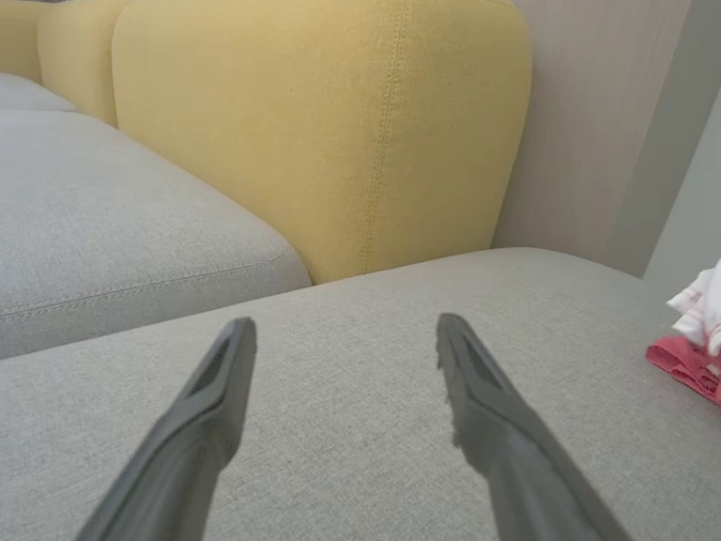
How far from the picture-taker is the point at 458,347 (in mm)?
92

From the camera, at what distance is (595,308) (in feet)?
1.41

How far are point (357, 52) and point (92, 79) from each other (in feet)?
3.95

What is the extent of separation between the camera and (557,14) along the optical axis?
656 millimetres

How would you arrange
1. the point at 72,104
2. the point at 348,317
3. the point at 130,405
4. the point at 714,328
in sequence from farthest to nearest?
the point at 72,104, the point at 348,317, the point at 714,328, the point at 130,405

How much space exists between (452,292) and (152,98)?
92.5 centimetres

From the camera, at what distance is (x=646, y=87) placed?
1.956 ft

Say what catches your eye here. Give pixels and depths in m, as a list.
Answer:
- yellow backrest [324, 119]: 0.585 m

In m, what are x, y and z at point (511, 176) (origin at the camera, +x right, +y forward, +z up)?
(0.239, 0.747, 0.150)

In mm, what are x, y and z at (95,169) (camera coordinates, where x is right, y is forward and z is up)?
(-407, 689, 156)

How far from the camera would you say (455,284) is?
454 millimetres

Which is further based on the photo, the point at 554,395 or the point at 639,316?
the point at 639,316

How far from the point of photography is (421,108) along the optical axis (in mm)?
540

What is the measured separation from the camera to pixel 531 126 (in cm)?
70.9

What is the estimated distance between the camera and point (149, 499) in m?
0.06

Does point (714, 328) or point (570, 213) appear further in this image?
point (570, 213)

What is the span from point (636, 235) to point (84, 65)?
1583mm

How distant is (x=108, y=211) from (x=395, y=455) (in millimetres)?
478
